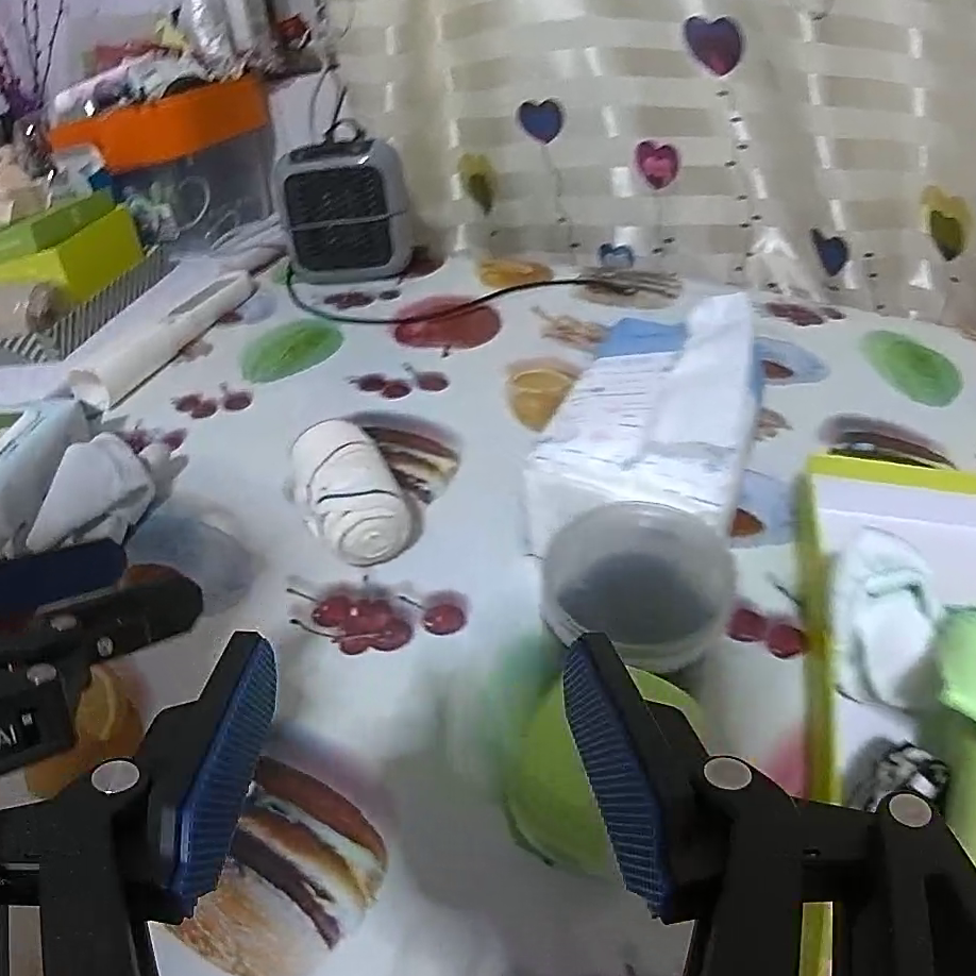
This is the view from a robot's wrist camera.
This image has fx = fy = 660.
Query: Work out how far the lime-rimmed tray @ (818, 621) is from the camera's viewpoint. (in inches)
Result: 8.7
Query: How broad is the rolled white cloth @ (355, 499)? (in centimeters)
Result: 4.7
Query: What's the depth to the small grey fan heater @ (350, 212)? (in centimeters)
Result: 54.9
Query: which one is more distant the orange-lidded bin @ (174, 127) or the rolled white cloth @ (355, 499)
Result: orange-lidded bin
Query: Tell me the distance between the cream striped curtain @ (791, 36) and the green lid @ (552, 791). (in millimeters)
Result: 629
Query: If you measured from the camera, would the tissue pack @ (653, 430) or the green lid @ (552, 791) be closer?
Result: green lid
